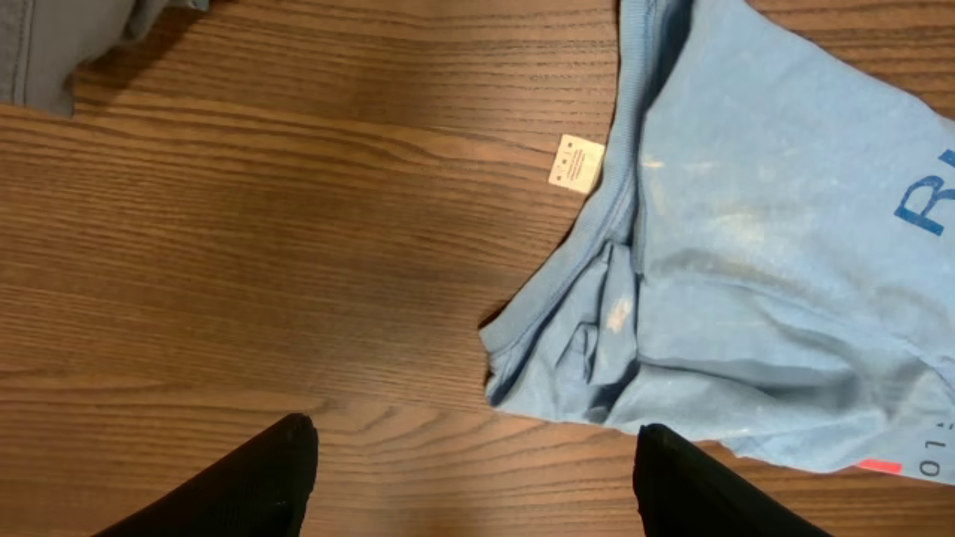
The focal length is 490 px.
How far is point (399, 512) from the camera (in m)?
0.32
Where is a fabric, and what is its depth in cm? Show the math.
Pixel: (781, 252)
Edges: (712, 439), (790, 35)
Span in pixels = √((790 − 712)² + (439 − 35)²) = 411 px
Real span ≈ 22.9 cm
Distance from the camera = focal length × real span / span in pixels = 490 × 22.9 / 411 = 27.3 cm
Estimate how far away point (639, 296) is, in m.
0.27
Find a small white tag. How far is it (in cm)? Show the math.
Pixel: (578, 161)
Edges: (569, 189), (584, 140)
Span in pixels = √((584 − 569)² + (189 − 140)²) = 51 px
Real span ≈ 2.6 cm
Distance from the camera = focal length × real span / span in pixels = 490 × 2.6 / 51 = 25.0 cm
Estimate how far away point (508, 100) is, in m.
0.24
